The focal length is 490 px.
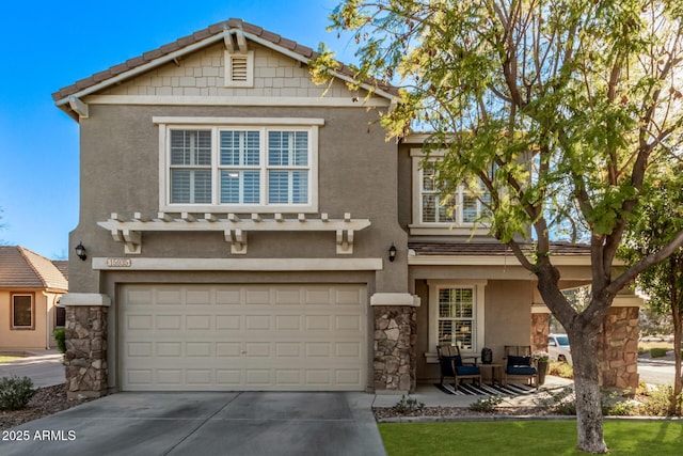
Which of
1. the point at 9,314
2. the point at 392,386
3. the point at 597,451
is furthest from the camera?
the point at 9,314

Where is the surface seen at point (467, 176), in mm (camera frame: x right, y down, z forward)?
(1985, -804, 7668)

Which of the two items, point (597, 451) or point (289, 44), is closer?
point (597, 451)

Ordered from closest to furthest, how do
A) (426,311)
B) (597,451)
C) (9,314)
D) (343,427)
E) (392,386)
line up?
(597,451), (343,427), (392,386), (426,311), (9,314)

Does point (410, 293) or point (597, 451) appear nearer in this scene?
point (597, 451)

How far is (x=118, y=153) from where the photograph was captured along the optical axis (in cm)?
1097

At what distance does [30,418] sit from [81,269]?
10.3ft

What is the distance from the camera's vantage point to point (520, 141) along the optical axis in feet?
21.7

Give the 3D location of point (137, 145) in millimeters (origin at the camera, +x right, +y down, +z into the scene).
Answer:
(-4591, -1846, 10977)

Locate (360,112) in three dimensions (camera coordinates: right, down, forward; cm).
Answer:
(43, -263, 1116)

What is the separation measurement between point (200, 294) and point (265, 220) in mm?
2391

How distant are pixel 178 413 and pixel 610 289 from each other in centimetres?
759

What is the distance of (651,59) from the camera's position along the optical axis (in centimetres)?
700

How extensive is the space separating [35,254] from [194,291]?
20776 mm

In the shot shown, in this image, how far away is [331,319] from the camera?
36.8ft

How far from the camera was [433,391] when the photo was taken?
1113cm

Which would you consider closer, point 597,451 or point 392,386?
point 597,451

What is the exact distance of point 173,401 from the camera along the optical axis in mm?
10141

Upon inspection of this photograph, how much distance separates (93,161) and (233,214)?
3.42 meters

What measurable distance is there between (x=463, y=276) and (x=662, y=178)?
15.8ft

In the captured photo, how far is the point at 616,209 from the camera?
243 inches

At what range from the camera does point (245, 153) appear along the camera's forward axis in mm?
11094

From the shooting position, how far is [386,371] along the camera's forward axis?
10.6 m
